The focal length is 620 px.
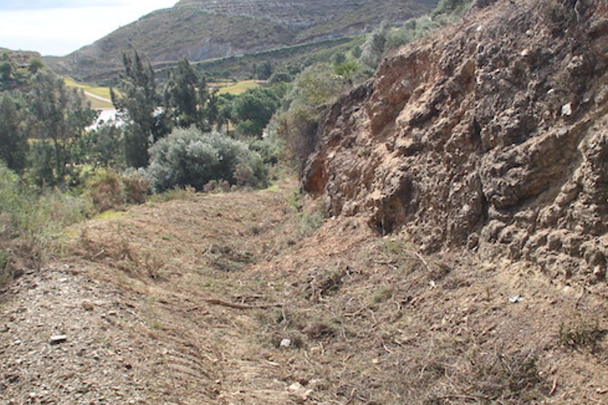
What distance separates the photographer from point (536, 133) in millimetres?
6928

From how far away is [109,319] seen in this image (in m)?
6.77

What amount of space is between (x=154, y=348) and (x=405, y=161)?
16.0 ft

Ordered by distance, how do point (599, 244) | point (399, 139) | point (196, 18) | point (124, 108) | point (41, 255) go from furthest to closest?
point (196, 18) → point (124, 108) → point (399, 139) → point (41, 255) → point (599, 244)

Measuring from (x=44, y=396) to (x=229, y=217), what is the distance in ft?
28.0

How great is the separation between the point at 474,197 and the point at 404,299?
1.55 metres

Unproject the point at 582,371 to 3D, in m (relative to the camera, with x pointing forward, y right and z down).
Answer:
(4.79, 2.21, 1.34)

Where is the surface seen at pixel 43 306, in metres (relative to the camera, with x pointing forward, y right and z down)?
(7.05, -2.89, 1.16)

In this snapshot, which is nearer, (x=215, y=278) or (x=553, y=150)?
(x=553, y=150)

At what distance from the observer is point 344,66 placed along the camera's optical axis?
15385 mm

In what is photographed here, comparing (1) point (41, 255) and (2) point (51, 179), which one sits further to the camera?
(2) point (51, 179)

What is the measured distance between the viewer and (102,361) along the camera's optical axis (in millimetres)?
5779

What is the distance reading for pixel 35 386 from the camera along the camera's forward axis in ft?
18.0

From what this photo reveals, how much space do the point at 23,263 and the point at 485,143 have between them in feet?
20.1

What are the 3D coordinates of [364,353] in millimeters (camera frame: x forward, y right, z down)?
(6441, 633, 1579)

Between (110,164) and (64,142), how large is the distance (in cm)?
429

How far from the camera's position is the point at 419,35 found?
12975 millimetres

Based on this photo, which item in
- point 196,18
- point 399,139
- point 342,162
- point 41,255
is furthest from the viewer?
point 196,18

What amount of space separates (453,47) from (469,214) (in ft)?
10.1

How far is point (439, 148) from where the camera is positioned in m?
8.76

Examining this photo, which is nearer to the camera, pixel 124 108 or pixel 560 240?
pixel 560 240

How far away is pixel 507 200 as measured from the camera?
6.99 meters

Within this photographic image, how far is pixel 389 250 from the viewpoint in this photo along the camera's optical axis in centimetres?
858
